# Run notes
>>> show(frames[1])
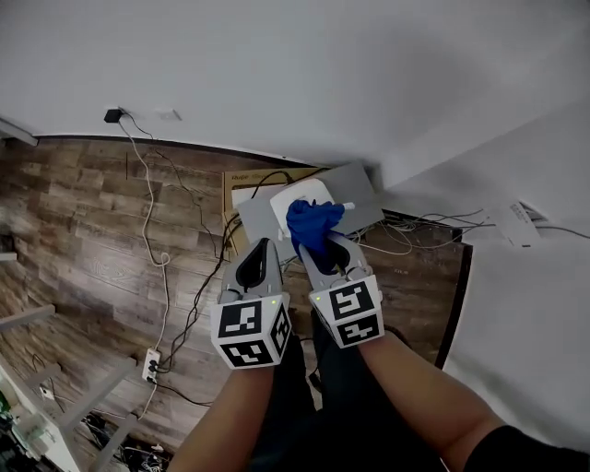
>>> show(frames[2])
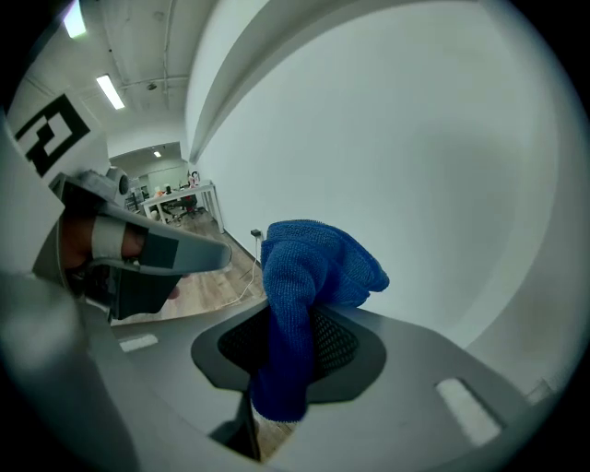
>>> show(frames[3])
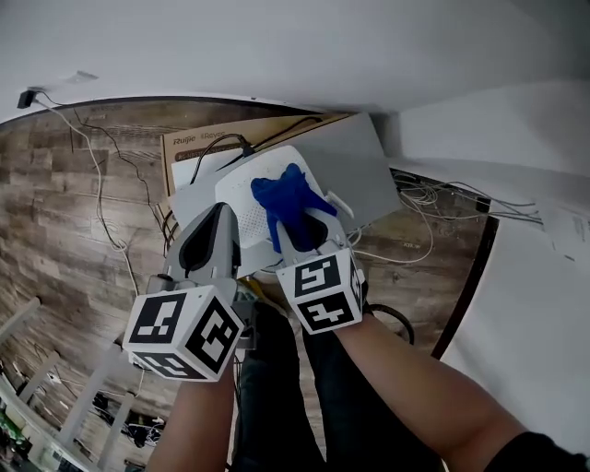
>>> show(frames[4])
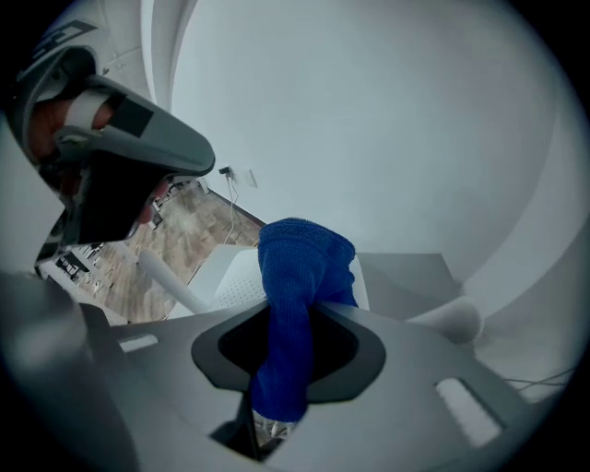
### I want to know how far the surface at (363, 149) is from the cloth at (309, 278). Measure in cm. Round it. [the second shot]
It comes to 38 cm.

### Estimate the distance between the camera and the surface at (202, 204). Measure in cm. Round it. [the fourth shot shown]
Approximately 150 cm.

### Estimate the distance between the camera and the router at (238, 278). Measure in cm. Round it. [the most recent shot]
Its depth is about 17 cm.

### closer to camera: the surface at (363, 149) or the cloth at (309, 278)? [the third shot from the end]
Going with the cloth at (309, 278).

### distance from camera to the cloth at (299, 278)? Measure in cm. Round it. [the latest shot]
Somewhere near 9 cm.

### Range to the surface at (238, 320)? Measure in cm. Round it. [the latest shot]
The depth is 7 cm.

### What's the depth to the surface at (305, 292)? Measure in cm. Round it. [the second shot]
I'd say 9 cm.

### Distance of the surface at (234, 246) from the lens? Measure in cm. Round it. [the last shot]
27 cm from the camera.

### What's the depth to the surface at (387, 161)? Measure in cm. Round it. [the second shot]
That's 28 cm.

